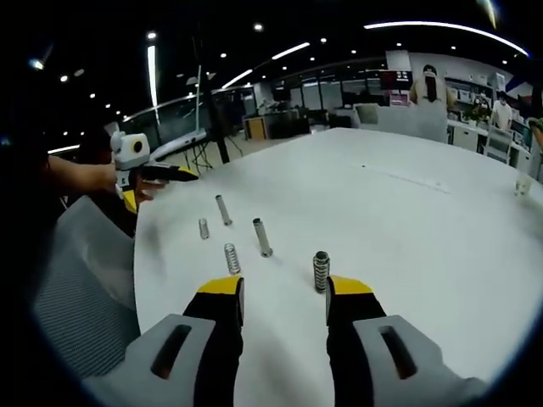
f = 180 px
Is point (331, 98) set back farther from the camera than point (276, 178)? Yes.
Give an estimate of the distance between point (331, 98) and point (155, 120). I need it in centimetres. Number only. 533.0
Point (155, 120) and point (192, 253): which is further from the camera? point (155, 120)
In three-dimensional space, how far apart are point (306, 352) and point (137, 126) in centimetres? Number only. 628.9
